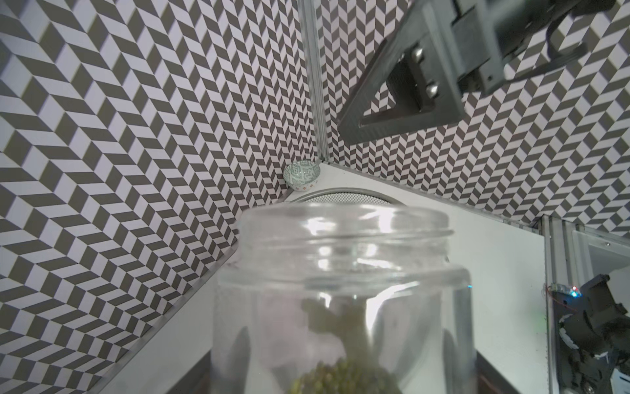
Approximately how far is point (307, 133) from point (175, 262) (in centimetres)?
46.2

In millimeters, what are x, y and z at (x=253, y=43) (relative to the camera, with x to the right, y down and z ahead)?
(-154, -308, 437)

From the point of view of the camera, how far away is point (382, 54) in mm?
134

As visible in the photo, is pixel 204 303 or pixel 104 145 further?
pixel 204 303

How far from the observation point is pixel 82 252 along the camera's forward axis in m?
0.32

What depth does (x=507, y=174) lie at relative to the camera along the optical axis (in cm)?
57.4

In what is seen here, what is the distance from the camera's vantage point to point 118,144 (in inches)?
12.45

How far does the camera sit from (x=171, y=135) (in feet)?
1.21

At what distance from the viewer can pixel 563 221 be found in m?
0.57

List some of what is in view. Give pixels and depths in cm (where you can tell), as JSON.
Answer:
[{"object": "jar", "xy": [344, 273]}, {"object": "patterned bowl", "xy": [302, 173], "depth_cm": 64.2}]

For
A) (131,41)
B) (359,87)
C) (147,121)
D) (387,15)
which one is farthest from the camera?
(387,15)

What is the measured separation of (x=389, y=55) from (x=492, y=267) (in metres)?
0.53

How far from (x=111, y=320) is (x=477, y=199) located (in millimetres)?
882

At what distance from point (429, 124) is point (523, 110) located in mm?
511

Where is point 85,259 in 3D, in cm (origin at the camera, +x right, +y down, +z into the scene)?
(-36.6, 7.0, 32.7)

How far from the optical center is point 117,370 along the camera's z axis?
40.3cm

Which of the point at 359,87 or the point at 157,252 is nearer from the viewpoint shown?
the point at 359,87

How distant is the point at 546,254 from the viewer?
51.0cm
